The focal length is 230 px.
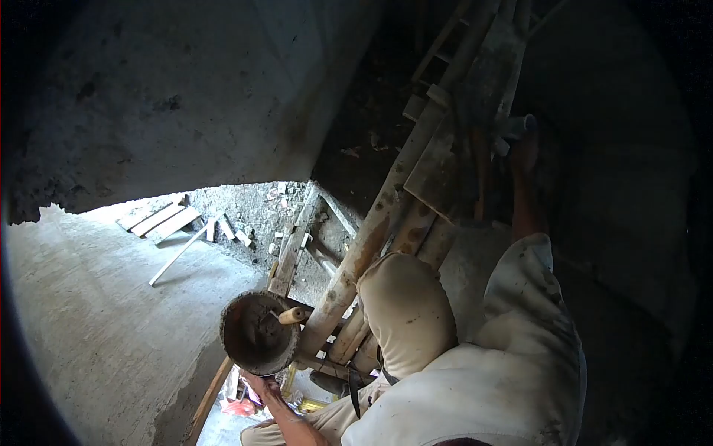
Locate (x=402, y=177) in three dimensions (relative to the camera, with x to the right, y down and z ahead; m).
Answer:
(0.121, -0.133, 0.587)

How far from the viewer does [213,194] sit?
2054mm

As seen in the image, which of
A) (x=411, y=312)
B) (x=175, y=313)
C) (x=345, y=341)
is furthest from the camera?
(x=175, y=313)

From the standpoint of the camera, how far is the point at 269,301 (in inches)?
23.25

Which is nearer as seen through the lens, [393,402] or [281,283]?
[393,402]

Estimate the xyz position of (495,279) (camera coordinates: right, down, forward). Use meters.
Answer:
(0.222, 0.083, 0.308)

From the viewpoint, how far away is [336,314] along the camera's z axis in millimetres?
650

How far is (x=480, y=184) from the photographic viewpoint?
48.3cm

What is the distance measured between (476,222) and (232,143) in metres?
0.612

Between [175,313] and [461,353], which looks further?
[175,313]

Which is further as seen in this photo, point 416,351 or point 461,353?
point 416,351

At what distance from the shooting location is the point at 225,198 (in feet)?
6.782

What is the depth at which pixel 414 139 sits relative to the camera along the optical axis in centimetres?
57.8

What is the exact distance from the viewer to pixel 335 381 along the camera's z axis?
0.661 metres

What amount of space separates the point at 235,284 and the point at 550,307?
6.199 feet

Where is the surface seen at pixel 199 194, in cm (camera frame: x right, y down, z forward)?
(-171.6, -36.2, 204.4)

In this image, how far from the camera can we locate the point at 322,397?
2.047 metres

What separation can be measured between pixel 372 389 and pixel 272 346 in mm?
346

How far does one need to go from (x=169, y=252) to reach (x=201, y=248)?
1.199 feet

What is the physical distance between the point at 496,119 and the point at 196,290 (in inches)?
74.91

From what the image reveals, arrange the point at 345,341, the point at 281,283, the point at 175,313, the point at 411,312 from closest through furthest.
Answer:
the point at 411,312, the point at 345,341, the point at 281,283, the point at 175,313

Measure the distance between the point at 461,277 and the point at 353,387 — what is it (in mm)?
751

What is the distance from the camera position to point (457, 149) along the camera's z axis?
0.517 m
